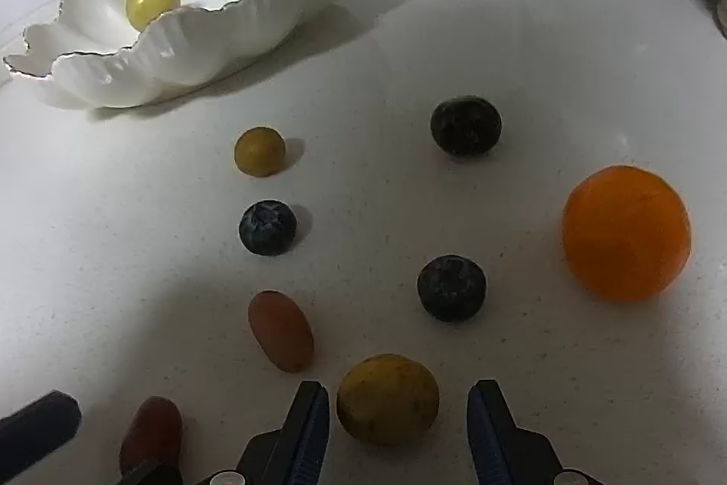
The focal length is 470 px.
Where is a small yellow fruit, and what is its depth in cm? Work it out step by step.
Position in the image: (260, 151)
Edge pixels: (259, 126), (261, 178)
Span in pixels = √((261 - 259)² + (178 - 126)²) = 52 px
Actual span ≈ 2.3 cm
Distance from the camera = focal length · actual span / span in pixels = 470 · 2.3 / 52 = 20.8 cm
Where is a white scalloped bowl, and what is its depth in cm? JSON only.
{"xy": [237, 31], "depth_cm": 21.5}
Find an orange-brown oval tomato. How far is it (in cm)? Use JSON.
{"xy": [280, 329], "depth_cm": 14.4}
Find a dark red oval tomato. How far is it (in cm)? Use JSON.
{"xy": [152, 429], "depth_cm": 12.6}
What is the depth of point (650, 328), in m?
0.141
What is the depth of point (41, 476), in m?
0.128
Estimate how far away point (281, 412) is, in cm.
14.0
